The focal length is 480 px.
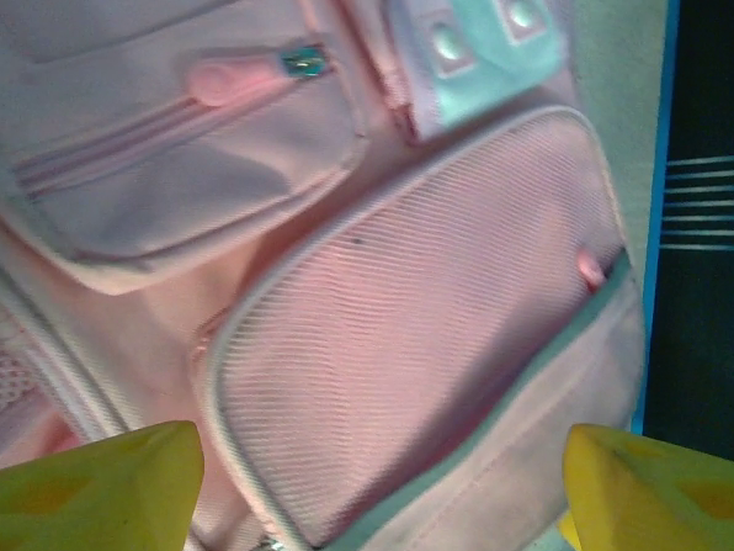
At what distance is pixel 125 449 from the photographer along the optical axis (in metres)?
0.078

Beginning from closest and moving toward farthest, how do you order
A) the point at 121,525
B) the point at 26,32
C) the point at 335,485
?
1. the point at 121,525
2. the point at 26,32
3. the point at 335,485

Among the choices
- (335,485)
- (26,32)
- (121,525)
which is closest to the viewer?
(121,525)

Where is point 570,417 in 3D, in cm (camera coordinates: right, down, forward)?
(9.2, 6.4, 21.4)

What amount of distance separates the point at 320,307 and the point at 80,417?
7.6 cm

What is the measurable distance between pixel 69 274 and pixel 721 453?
28.29 inches

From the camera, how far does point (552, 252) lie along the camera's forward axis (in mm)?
223

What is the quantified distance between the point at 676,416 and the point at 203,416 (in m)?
0.670

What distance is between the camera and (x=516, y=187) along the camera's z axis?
20.8 centimetres

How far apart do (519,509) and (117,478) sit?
0.183 meters

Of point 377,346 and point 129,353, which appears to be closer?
point 129,353

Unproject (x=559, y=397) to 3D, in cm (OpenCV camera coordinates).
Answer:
(8.5, 5.4, 21.0)

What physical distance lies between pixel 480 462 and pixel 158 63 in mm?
180

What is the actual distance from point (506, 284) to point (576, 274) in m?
0.048

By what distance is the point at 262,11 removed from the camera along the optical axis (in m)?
0.150

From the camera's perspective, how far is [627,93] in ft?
1.702

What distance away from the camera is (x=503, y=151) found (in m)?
0.201

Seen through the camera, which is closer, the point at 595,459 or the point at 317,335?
the point at 595,459

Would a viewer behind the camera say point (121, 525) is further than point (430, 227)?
No

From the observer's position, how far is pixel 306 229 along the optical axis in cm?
16.5

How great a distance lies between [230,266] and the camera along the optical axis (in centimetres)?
15.6

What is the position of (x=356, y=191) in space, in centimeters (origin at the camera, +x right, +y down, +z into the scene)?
(-0.4, -3.0, 17.2)

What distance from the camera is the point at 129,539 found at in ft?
0.231
